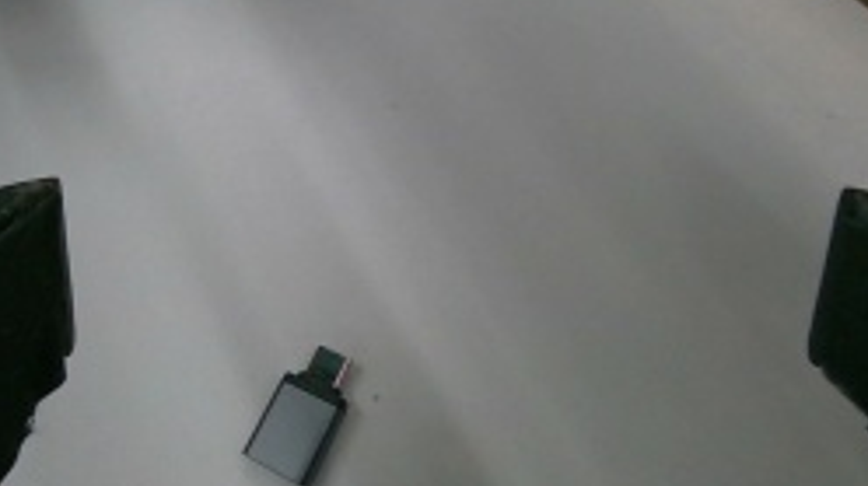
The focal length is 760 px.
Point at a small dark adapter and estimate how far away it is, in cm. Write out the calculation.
Pixel: (288, 442)
Edges: (276, 470), (334, 354)
Size in pixels = sqrt((334 - 276)^2 + (470 - 354)^2) = 130 px
Physical size: about 2.5 cm
Depth = focal length * physical size / size in pixels = 760 * 2.5 / 130 = 14.6 cm
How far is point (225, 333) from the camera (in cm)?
17.0
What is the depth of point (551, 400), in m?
0.156
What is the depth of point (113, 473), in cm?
15.6
